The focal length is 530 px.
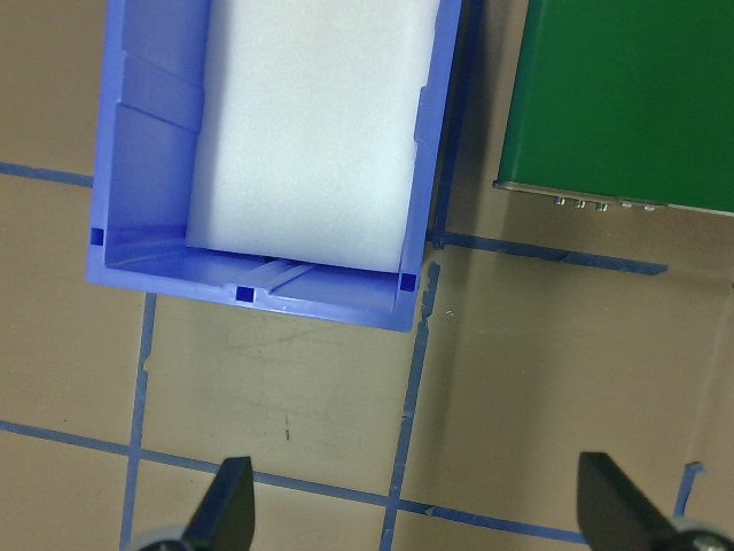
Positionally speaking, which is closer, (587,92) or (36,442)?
(587,92)

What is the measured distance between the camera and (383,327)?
1.044 ft

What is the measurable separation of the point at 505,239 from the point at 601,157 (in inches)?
4.12

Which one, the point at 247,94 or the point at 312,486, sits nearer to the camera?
the point at 247,94

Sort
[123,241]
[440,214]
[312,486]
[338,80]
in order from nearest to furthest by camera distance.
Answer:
[123,241] → [338,80] → [440,214] → [312,486]

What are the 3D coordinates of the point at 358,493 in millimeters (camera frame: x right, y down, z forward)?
(-12, 194, 474)

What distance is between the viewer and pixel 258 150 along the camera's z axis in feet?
1.350

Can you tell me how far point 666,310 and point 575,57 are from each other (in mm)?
215

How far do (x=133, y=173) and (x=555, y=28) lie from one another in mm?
288

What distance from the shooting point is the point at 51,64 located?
1.497 feet

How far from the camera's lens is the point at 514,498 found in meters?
0.459

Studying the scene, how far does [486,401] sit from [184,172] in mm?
307

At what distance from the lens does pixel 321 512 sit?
0.480 metres

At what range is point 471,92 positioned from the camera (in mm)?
420

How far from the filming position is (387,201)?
406 millimetres

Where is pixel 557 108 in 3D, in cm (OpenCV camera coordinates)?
(12.2, -11.0, 34.8)

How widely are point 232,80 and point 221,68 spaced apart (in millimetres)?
12

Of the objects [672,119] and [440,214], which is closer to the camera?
[672,119]

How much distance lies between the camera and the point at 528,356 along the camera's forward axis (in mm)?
442

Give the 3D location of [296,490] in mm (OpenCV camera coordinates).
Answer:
(-68, 194, 480)

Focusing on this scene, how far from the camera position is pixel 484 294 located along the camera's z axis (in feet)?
1.441

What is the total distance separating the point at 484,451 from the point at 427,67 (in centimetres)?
31.7

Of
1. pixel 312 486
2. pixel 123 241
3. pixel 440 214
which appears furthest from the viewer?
pixel 312 486
